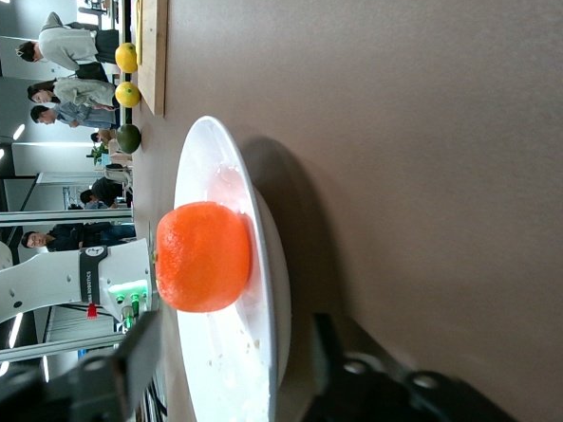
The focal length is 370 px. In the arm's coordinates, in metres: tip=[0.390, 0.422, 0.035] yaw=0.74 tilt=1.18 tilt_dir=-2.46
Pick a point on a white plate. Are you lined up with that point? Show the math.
White plate: pixel (234, 346)
Spot straight below the gripper: (313, 315)
Gap right in the image ≈ -0.088 m
Gap up in the image ≈ -0.051 m
Image right, in the arm's axes = (cos(yaw), sin(yaw)) = (cos(0.74), sin(0.74)) = (0.738, 0.674)
Image up, in the arm's axes = (-sin(yaw), cos(yaw)) = (-0.674, 0.738)
Move = gap right · image right + gap up · image up = -0.088 · (0.738, 0.674) + (-0.051) · (-0.674, 0.738) = (-0.031, -0.097) m
New position = tip + move = (0.390, 0.422) + (-0.031, -0.097) = (0.359, 0.325) m
Length of the move = √((-0.031)² + (-0.097)²) = 0.102 m
Lined up (within 0.02 m)? 0.102 ≥ 0.02, so no
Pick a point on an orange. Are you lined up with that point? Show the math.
Orange: pixel (203, 263)
Spot straight below the gripper: (313, 315)
Gap right in the image ≈ -0.057 m
Gap up in the image ≈ 0.018 m
Image right, in the arm's axes = (cos(yaw), sin(yaw)) = (cos(0.74), sin(0.74)) = (0.738, 0.674)
Image up, in the arm's axes = (-sin(yaw), cos(yaw)) = (-0.674, 0.738)
Move = gap right · image right + gap up · image up = -0.057 · (0.738, 0.674) + 0.018 · (-0.674, 0.738) = (-0.054, -0.025) m
New position = tip + move = (0.390, 0.422) + (-0.054, -0.025) = (0.336, 0.397) m
Length of the move = √((-0.054)² + (-0.025)²) = 0.060 m
Lined up (within 0.02 m)? 0.060 ≥ 0.02, so no
